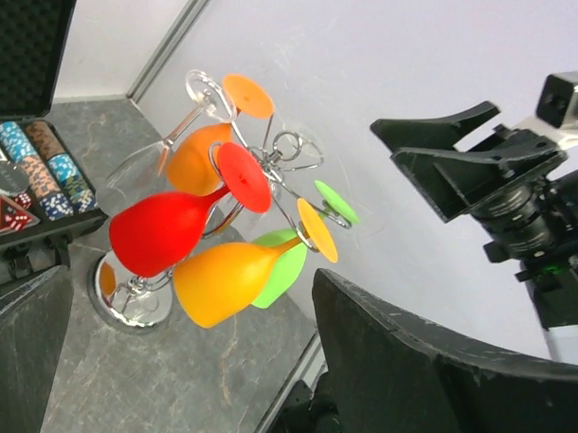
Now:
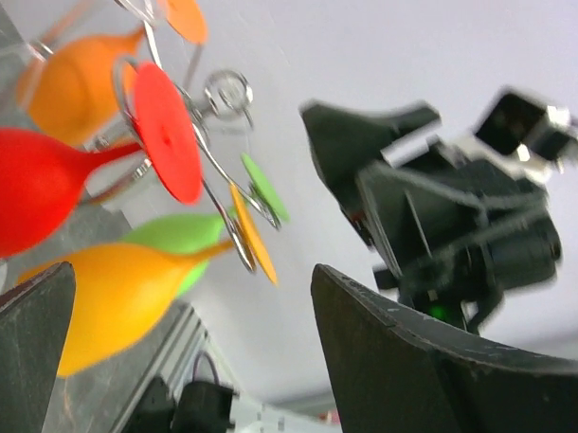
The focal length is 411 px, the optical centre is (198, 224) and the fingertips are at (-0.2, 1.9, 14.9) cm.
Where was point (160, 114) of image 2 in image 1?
[237, 167]
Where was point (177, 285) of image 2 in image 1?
[272, 271]
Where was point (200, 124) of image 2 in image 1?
[274, 167]
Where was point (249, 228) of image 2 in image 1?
[311, 221]
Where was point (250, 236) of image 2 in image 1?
[310, 225]
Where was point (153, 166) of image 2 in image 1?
[235, 196]
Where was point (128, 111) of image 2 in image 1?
[217, 169]
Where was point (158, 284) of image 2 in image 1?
[256, 267]
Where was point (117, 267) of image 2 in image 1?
[227, 258]
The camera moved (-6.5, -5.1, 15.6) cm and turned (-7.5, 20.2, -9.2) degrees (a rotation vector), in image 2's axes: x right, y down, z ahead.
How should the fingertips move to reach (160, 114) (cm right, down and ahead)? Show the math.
Match in image 1: (237, 167)
Lens distortion: small
With the camera's turn undone = (237, 167) rotated by (7.5, -20.2, 9.2) degrees = (103, 104)
Disparity in x = 103 - 160 = -57 px
Pixels from centre = 103 - 198 = -95 px
Depth = (focal length · move right - pixels from centre · move ahead) / disparity = (411 · (-6.5) - (-95) · 15.6) / (-57) = (-2671.5 - (-1482)) / (-57) = -1189.5 / (-57) = 20.9 cm
Right of the camera = (x - centre x) · depth / focal length = (160 - 198) · 20.9 / 411 = -1.9 cm
Down from the camera = (y - centre y) · depth / focal length = (114 - 224) · 20.9 / 411 = -5.6 cm
From the fingertips = (right, down, depth) - fingertips = (-1.9, -5.6, 20.9) - (-0.2, 1.9, 14.9) = (-1.7, -7.5, 6.0) cm
Is that point where the fingertips would close? no
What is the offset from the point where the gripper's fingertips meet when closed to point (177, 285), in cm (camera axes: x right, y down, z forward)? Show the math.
Match in image 1: (272, 271)
Lens distortion: small
With the camera's turn undone = (272, 271) rotated by (7.5, -20.2, 9.2) degrees = (122, 216)
Disparity in y = 216 - 285 = -69 px
Pixels from centre = 216 - 224 = -8 px
Depth = (focal length · move down - pixels from centre · move ahead) / disparity = (411 · (-5.1) - (-8) · 15.6) / (-69) = (-2096.1 - (-124.8)) / (-69) = -1971.3 / (-69) = 28.6 cm
Right of the camera = (x - centre x) · depth / focal length = (177 - 198) · 28.6 / 411 = -1.5 cm
Down from the camera = (y - centre y) · depth / focal length = (285 - 224) · 28.6 / 411 = 4.2 cm
From the fingertips = (right, down, depth) - fingertips = (-1.5, 4.2, 28.6) - (-0.2, 1.9, 14.9) = (-1.3, 2.3, 13.7) cm
Is that point where the fingertips would close? no
